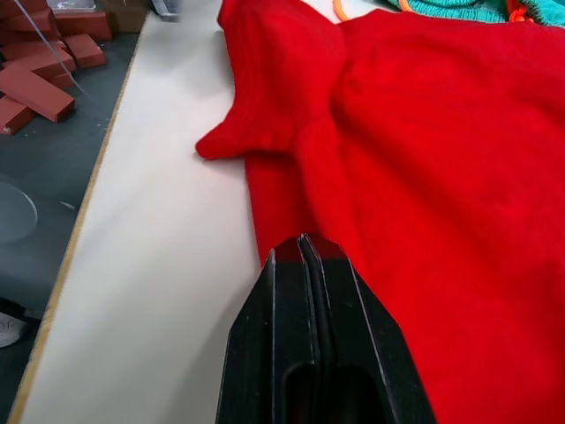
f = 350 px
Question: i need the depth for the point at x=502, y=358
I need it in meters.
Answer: 0.105 meters

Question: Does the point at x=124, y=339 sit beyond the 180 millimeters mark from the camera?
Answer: No

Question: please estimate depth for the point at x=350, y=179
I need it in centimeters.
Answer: 14.2 centimeters

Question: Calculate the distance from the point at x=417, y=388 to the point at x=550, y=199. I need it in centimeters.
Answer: 14.1 centimeters

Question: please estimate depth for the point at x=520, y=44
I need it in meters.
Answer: 0.250 meters

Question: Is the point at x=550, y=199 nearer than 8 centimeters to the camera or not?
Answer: No

